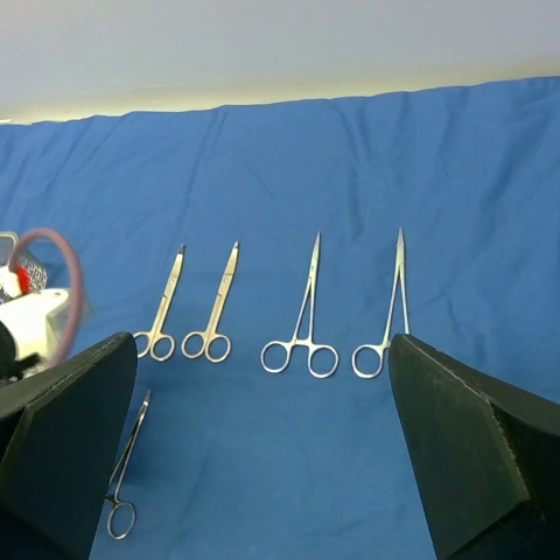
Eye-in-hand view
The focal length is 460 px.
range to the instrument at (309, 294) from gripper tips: 309 millimeters
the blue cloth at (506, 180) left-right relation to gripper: Right
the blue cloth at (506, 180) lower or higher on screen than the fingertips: Higher
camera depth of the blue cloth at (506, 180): 459 millimeters
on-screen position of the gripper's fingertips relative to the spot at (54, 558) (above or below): Above
